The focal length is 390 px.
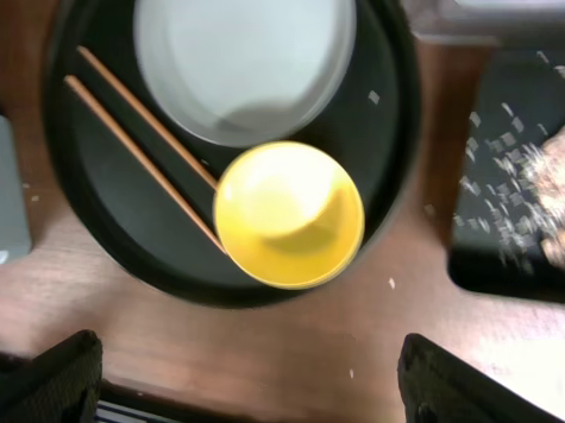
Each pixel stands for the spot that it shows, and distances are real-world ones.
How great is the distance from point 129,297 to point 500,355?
38.1 cm

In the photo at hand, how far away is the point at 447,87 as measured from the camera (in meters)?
0.315

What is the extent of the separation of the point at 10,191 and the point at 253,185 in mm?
300

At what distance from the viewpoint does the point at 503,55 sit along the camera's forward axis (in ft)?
0.982

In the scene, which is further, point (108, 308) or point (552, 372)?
point (108, 308)

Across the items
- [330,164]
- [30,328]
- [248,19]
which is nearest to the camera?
[330,164]

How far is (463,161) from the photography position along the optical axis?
0.325 m

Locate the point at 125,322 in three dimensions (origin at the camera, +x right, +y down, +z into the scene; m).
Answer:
(-0.189, 0.134, 0.448)

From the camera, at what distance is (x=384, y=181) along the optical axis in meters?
0.337

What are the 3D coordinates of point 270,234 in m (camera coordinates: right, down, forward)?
(-0.012, 0.022, 0.364)

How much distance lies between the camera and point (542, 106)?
0.303 m

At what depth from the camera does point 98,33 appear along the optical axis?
1.187ft

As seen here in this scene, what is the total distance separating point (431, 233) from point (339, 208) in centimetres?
8.2

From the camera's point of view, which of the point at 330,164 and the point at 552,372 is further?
the point at 552,372

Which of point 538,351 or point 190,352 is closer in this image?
point 538,351

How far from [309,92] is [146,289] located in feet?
0.911

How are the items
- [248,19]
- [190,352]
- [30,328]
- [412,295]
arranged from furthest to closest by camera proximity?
[30,328] → [190,352] → [412,295] → [248,19]

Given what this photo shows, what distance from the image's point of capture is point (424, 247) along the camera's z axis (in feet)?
1.148

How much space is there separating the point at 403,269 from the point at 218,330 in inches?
8.10

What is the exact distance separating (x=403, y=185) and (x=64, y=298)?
1.363 feet

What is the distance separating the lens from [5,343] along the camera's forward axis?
505 mm

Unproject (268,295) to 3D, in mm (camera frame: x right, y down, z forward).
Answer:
(-15, 82, 378)

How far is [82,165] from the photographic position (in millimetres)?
403
